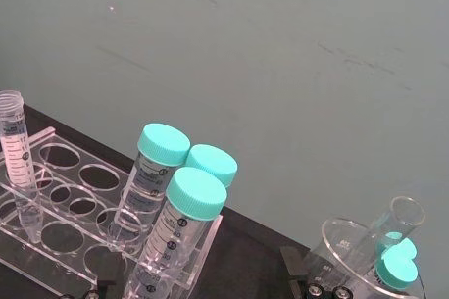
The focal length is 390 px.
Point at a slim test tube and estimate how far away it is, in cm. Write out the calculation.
Location: (18, 162)
Edge pixels: (6, 169), (31, 163)
Size in the image = √((31 - 6)² + (169 - 163)²) = 26 px
Real size ≈ 1.6 cm
Distance from the camera = focal length · real size / size in the image = 390 · 1.6 / 26 = 24.0 cm
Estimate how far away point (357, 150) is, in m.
0.694
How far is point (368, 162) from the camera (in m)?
0.696
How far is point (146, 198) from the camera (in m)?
0.259
